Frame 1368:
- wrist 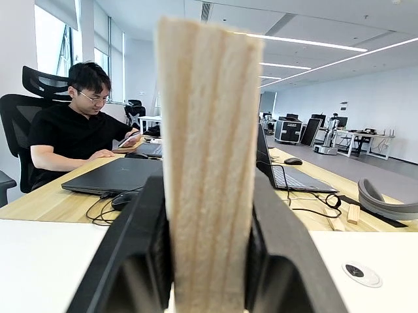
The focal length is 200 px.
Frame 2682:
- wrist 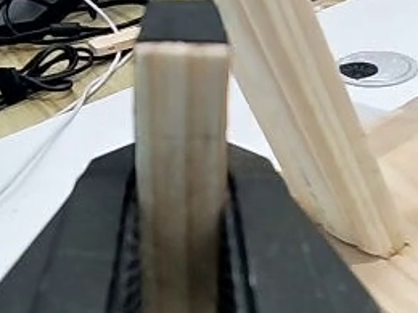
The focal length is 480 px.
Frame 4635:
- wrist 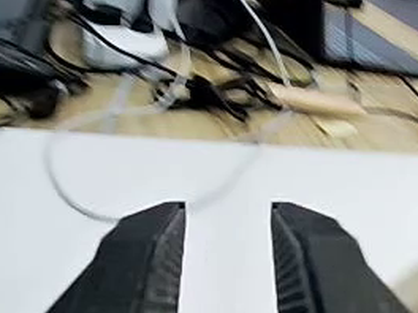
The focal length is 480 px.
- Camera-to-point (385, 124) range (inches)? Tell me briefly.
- The depth of point (385, 124) is 24.0 in.
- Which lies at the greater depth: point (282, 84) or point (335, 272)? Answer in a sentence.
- Between point (282, 84) and point (335, 272), the greater distance from the camera belongs to point (282, 84).
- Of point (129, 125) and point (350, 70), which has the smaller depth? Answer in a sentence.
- In this photo, of point (129, 125) and point (350, 70), the one closer to the camera is point (129, 125).
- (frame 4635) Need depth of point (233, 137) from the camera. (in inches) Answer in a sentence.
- By my estimate, point (233, 137) is 19.0 in from the camera.
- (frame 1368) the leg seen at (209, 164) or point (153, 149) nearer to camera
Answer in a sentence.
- Of the leg seen at (209, 164) and point (153, 149), nearest the camera position is the leg seen at (209, 164).
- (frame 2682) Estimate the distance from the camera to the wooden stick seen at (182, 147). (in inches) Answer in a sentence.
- By my estimate, the wooden stick seen at (182, 147) is 2.7 in from the camera.
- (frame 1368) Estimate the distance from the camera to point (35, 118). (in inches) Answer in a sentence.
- Seen from the camera, point (35, 118) lies at a depth of 38.2 in.
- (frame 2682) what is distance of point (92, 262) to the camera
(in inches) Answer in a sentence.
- By my estimate, point (92, 262) is 2.5 in from the camera.
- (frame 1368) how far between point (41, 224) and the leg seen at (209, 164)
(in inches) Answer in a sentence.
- From point (41, 224) to the leg seen at (209, 164) it is 18.4 in.
